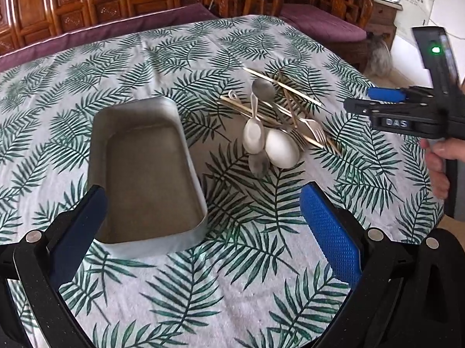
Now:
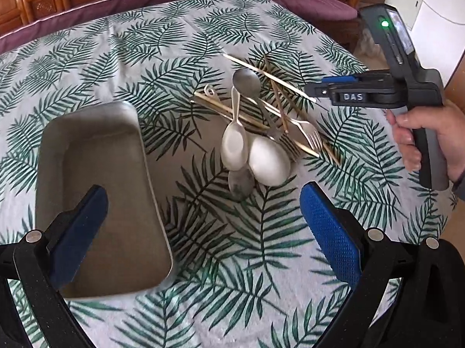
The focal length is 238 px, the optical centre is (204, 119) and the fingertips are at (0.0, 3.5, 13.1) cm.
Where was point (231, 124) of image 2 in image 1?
[250, 119]
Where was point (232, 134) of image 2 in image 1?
[251, 126]
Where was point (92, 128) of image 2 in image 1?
[135, 120]
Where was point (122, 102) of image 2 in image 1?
[163, 99]
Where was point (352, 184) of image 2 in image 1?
[351, 171]
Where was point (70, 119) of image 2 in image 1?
[117, 111]
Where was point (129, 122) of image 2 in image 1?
[169, 115]
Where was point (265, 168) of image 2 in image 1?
[278, 155]
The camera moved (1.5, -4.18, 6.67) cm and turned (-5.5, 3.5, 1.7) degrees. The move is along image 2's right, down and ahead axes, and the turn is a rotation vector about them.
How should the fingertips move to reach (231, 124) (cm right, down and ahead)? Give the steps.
In image 1: (250, 119)
Lens distortion: small
Without the rotation = (250, 119) rotated by (5.5, -3.5, -1.7) degrees = (235, 95)
Disparity in y = 95 - 124 = -29 px
Pixels from centre = 95 - 119 = -24 px
Depth = (focal length · move down - pixels from centre · move ahead) / disparity = (238 · (-4.18) - (-24) · 6.67) / (-29) = (-994.84 - (-160.08)) / (-29) = -834.76 / (-29) = 28.8 cm
Right of the camera = (x - centre x) · depth / focal length = (231 - 204) · 28.8 / 238 = 3.3 cm
Down from the camera = (y - centre y) · depth / focal length = (124 - 119) · 28.8 / 238 = 0.6 cm
From the fingertips = (right, down, depth) - fingertips = (3.3, 0.6, 28.8) - (0.0, 3.5, 13.1) = (3.3, -2.9, 15.7) cm
Between the fingers? no
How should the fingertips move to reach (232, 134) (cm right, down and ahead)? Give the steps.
In image 1: (251, 126)
Lens distortion: small
Without the rotation = (251, 126) rotated by (5.5, -3.5, -1.7) degrees = (236, 102)
Disparity in y = 102 - 134 = -32 px
Pixels from centre = 102 - 119 = -17 px
Depth = (focal length · move down - pixels from centre · move ahead) / disparity = (238 · (-4.18) - (-17) · 6.67) / (-32) = (-994.84 - (-113.39)) / (-32) = -881.45 / (-32) = 27.5 cm
Right of the camera = (x - centre x) · depth / focal length = (232 - 204) · 27.5 / 238 = 3.2 cm
Down from the camera = (y - centre y) · depth / focal length = (134 - 119) · 27.5 / 238 = 1.7 cm
From the fingertips = (right, down, depth) - fingertips = (3.2, 1.7, 27.5) - (0.0, 3.5, 13.1) = (3.2, -1.8, 14.4) cm
Between the fingers? no
